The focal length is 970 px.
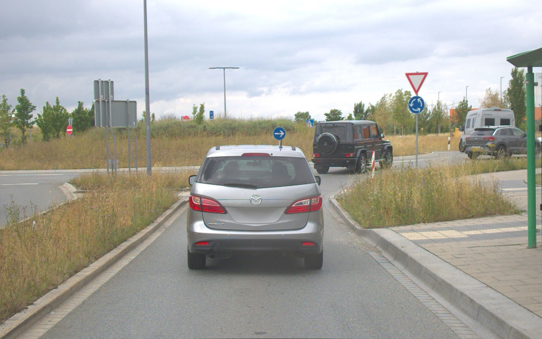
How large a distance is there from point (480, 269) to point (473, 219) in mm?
6907

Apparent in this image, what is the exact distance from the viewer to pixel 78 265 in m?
11.0

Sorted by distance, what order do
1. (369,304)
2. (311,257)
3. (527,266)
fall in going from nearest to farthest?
(369,304)
(527,266)
(311,257)

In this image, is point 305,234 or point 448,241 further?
point 448,241

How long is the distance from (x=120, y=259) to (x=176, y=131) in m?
36.4

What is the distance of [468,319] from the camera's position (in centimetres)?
876

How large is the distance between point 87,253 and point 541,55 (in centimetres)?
590

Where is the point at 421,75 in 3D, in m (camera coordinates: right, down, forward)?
(5.06, -3.00, 32.13)

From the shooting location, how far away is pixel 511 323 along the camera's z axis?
7.62 m

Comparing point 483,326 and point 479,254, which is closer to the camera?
point 483,326

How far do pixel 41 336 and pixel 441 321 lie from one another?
3516 millimetres

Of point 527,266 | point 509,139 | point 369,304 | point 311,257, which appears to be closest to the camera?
point 369,304

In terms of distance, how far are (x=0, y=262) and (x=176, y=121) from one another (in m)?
40.1

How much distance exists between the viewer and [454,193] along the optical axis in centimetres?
1814

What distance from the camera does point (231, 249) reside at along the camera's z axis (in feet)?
38.0

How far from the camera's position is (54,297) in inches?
369

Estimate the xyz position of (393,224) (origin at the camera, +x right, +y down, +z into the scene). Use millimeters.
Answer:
(2263, 1058, 17593)

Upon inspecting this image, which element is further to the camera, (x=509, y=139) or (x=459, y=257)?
(x=509, y=139)

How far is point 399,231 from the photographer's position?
16.1m

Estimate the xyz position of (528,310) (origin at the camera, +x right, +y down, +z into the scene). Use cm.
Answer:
(218, 121, 814)

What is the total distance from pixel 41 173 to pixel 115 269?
29684 mm

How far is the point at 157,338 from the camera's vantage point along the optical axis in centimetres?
797

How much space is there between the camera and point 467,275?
34.3 feet
